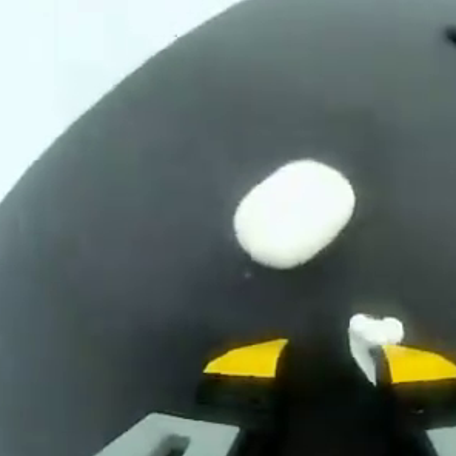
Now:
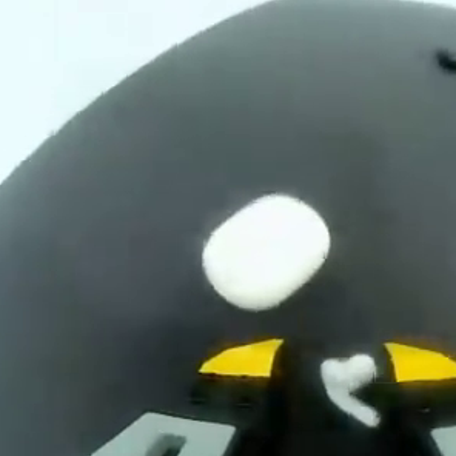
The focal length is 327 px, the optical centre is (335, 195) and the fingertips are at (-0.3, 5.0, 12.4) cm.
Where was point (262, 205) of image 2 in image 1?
[289, 169]
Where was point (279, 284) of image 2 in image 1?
[306, 242]
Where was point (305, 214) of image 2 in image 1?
[330, 176]
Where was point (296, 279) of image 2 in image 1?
[322, 237]
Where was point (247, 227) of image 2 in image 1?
[274, 191]
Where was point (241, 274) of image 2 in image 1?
[270, 234]
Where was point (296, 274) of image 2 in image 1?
[323, 232]
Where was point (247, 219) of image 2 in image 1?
[274, 184]
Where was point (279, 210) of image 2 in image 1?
[305, 173]
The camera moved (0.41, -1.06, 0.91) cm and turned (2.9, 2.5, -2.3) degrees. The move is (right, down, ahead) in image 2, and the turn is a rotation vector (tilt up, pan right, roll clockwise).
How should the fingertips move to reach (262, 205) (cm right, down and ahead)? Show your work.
Match in image 1: (289, 169)
Lens distortion: small
With the camera's turn undone = (289, 169) rotated by (-2.9, -2.5, 2.3) degrees = (275, 183)
Disparity in y = 183 - 205 = -22 px
Pixels from centre = 183 - 195 = -12 px
Depth = (focal length × move down - pixels from centre × move ahead) / disparity = (327 × (-1.06) - (-12) × 0.91) / (-22) = (-346.62 - (-10.92)) / (-22) = -335.7 / (-22) = 15.3 cm
Right of the camera = (x - centre x) × depth / focal length = (262 - 335) × 15.3 / 327 = -3.4 cm
Down from the camera = (y - centre y) × depth / focal length = (205 - 195) × 15.3 / 327 = 0.5 cm
Offset = (right, down, depth) - fingertips = (-3.4, 0.5, 15.3) - (-0.3, 5.0, 12.4) = (-3.1, -4.5, 2.9) cm
Would closing now pinch that exact spot? no
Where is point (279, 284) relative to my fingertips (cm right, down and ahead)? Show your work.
Match in image 1: (306, 242)
Lens distortion: too large to triangulate
Depth by eye ≈ 13.7 cm
Right of the camera ≈ -2.4 cm
Down from the camera ≈ 3.9 cm
Offset = (right, down, depth) - fingertips = (-2.4, 3.9, 13.7) - (-0.3, 5.0, 12.4) = (-2.1, -1.1, 1.3) cm
Would closing now pinch that exact spot? maybe
